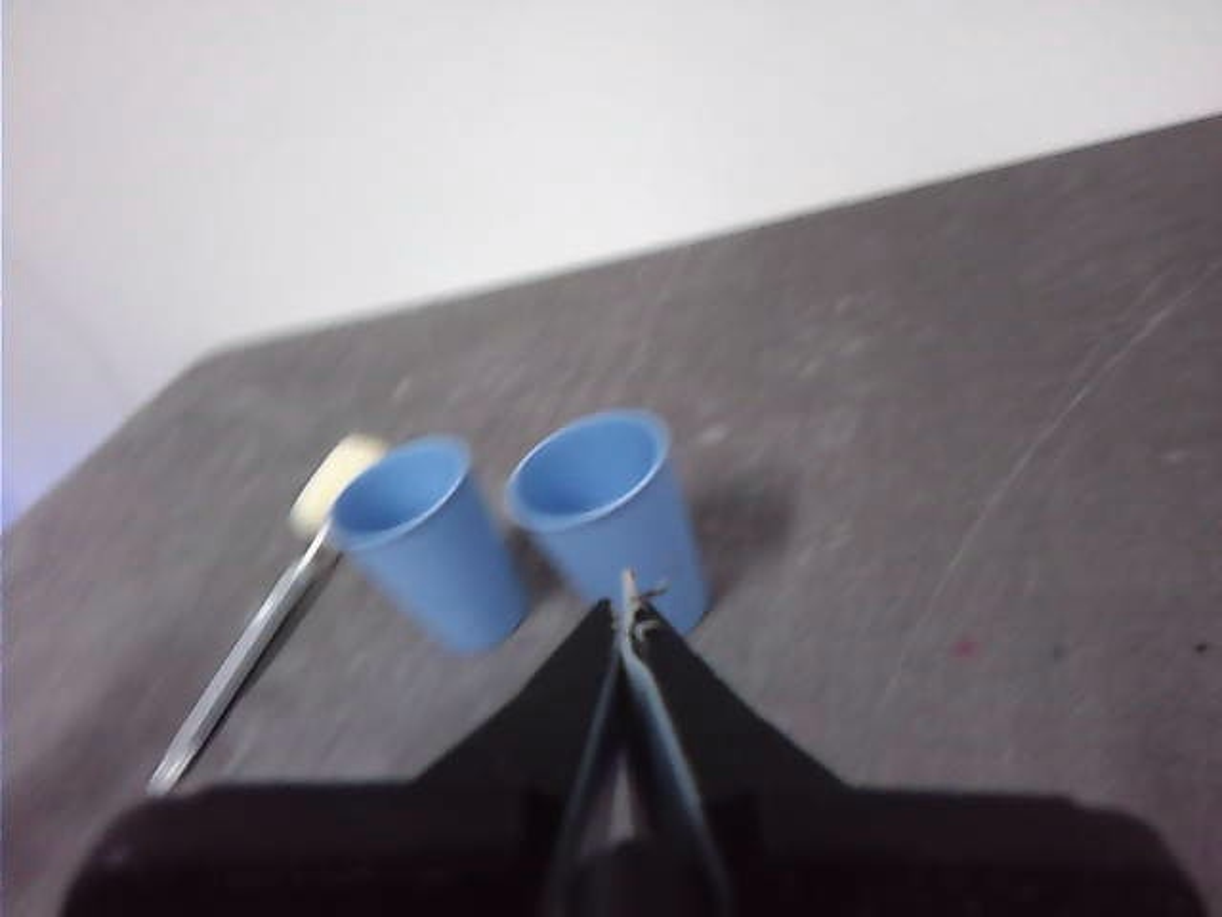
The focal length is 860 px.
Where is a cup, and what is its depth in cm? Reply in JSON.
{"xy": [417, 539], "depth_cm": 43.2}
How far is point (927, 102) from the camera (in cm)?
71.2
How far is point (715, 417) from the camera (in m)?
0.595
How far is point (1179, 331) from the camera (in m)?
0.492
